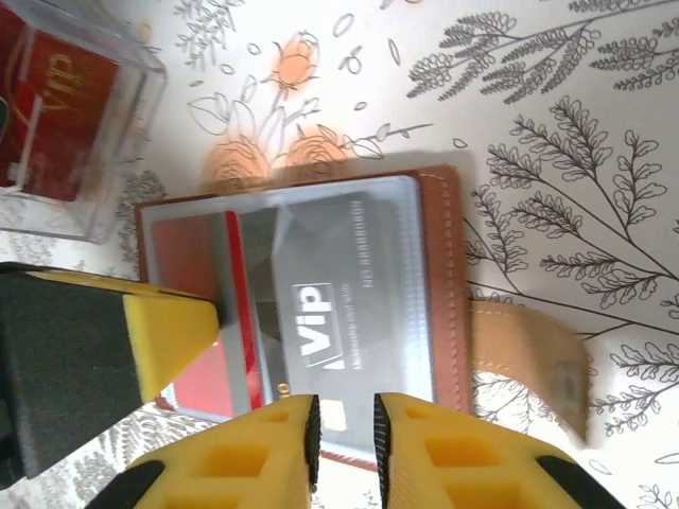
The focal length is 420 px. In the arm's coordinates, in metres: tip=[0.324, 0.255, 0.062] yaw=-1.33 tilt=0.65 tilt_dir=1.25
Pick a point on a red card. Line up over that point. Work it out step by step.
Red card: at (183, 260)
Spot straight below the gripper: (416, 358)
Error right in the image ≈ -0.103 m
Error up in the image ≈ 0.025 m
Image right, in the arm's axes = (cos(yaw), sin(yaw)) = (cos(-1.33), sin(-1.33)) = (0.238, -0.971)
Image up, in the arm's axes = (-sin(yaw), cos(yaw)) = (0.971, 0.238)
Move = error right · image right + error up · image up = -0.103 · (0.238, -0.971) + 0.025 · (0.971, 0.238) = (0.000, 0.106) m
New position = tip + move = (0.324, 0.255) + (0.000, 0.106) = (0.324, 0.361) m
Length of the move = √(0.000² + 0.106²) = 0.106 m
Lined up already (within 0.02 m)? 0.106 ≥ 0.02, so no
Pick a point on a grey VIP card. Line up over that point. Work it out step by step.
Grey VIP card: at (340, 287)
Spot straight below the gripper: (416, 358)
Error right in the image ≈ -0.025 m
Error up in the image ≈ 0.021 m
Image right, in the arm's axes = (cos(yaw), sin(yaw)) = (cos(-1.33), sin(-1.33)) = (0.238, -0.971)
Image up, in the arm's axes = (-sin(yaw), cos(yaw)) = (0.971, 0.238)
Move = error right · image right + error up · image up = -0.025 · (0.238, -0.971) + 0.021 · (0.971, 0.238) = (0.014, 0.029) m
New position = tip + move = (0.324, 0.255) + (0.014, 0.029) = (0.338, 0.284) m
Length of the move = √(0.014² + 0.029²) = 0.032 m
Lined up already (within 0.02 m)? 0.032 ≥ 0.02, so no
